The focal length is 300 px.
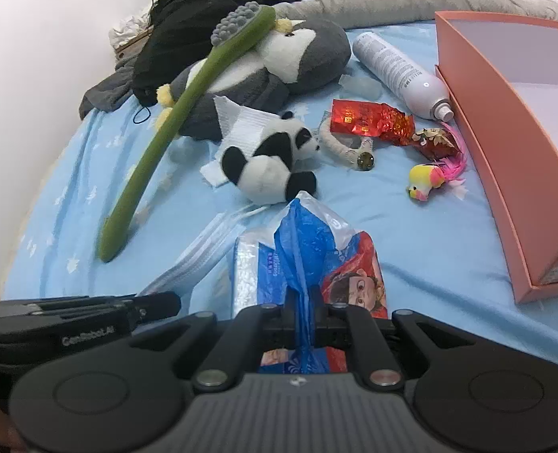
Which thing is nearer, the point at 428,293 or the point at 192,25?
the point at 428,293

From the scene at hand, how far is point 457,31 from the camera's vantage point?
223mm

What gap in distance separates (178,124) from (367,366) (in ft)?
1.28

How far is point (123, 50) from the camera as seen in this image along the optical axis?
1505mm

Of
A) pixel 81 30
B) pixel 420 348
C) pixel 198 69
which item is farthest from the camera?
pixel 81 30

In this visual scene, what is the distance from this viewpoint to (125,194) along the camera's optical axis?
364mm

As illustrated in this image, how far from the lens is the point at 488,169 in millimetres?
222

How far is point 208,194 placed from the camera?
1.227 feet

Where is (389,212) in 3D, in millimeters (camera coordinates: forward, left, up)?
(273, -106, 14)

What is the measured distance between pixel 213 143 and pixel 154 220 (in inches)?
5.41

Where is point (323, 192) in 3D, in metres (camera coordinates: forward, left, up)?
(0.313, -0.047, 0.036)

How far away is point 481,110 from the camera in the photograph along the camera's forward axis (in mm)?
220

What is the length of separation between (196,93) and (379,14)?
43.2 centimetres

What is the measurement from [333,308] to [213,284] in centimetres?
21.3

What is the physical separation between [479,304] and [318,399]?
0.20m

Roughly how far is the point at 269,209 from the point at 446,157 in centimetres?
20.3

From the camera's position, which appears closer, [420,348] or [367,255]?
[420,348]

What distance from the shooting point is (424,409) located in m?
0.04

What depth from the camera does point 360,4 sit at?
479 millimetres

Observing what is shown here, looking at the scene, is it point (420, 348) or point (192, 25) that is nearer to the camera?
point (420, 348)

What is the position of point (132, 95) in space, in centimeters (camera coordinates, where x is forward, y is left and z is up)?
(73.6, 43.9, 38.2)

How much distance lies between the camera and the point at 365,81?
40.4 cm

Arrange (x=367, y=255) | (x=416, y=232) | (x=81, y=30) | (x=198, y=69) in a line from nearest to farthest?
(x=367, y=255) → (x=416, y=232) → (x=198, y=69) → (x=81, y=30)
